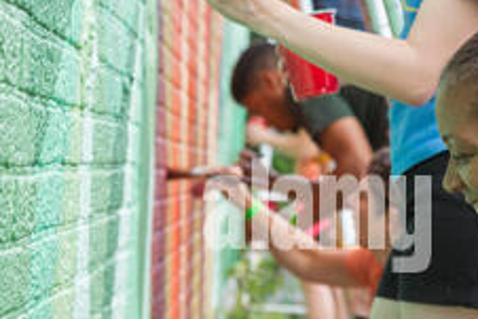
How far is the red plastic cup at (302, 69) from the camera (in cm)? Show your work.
Edge pixels: (313, 13), (317, 97)
Actual size ≈ 22.0 cm
Size in the image = √((317 − 313)² + (97 − 13)²) = 84 px
Focal length ≈ 1210 px
Distance from the camera = focal length × actual size / size in the image = 1210 × 22.0 / 84 = 316.9 cm
